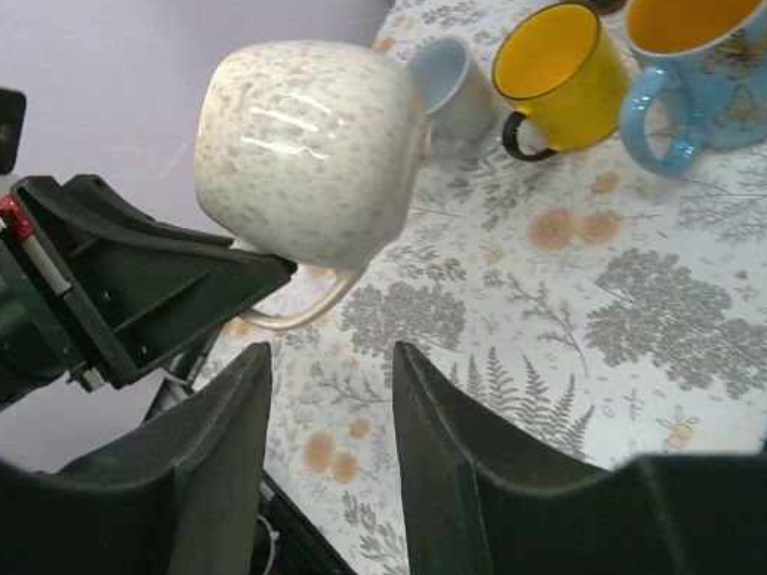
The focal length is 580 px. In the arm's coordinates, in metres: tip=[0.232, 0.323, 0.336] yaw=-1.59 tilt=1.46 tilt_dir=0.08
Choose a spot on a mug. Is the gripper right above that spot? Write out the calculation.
Mug: pixel (314, 126)
Where the gripper would land: (696, 515)
Gap right in the image ≈ -0.015 m
Gap up in the image ≈ 0.099 m
Image right, in the arm's axes = (cos(yaw), sin(yaw)) = (cos(-1.59), sin(-1.59)) = (-0.019, -1.000)
Image up, in the arm's axes = (-sin(yaw), cos(yaw)) = (1.000, -0.019)
Move = gap right · image right + gap up · image up = -0.015 · (-0.019, -1.000) + 0.099 · (1.000, -0.019) = (0.099, 0.013) m
New position = tip + move = (0.232, 0.323) + (0.099, 0.013) = (0.331, 0.336) m
Length of the move = √(0.099² + 0.013²) = 0.100 m
Lined up (within 0.02 m)? 0.100 ≥ 0.02, so no
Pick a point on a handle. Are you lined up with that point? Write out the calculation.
Handle: pixel (653, 82)
Where the gripper would land: (696, 515)
Gap right in the image ≈ 0.074 m (measured in the arm's xy plane; from this camera angle, the point appears left of the landing spot)
Gap up in the image ≈ 0.229 m
Image right, in the arm's axes = (cos(yaw), sin(yaw)) = (cos(-1.59), sin(-1.59)) = (-0.019, -1.000)
Image up, in the arm's axes = (-sin(yaw), cos(yaw)) = (1.000, -0.019)
Move = gap right · image right + gap up · image up = 0.074 · (-0.019, -1.000) + 0.229 · (1.000, -0.019) = (0.228, -0.078) m
New position = tip + move = (0.232, 0.323) + (0.228, -0.078) = (0.460, 0.245) m
Length of the move = √(0.228² + (-0.078)²) = 0.241 m
Lined up (within 0.02 m)? 0.241 ≥ 0.02, so no
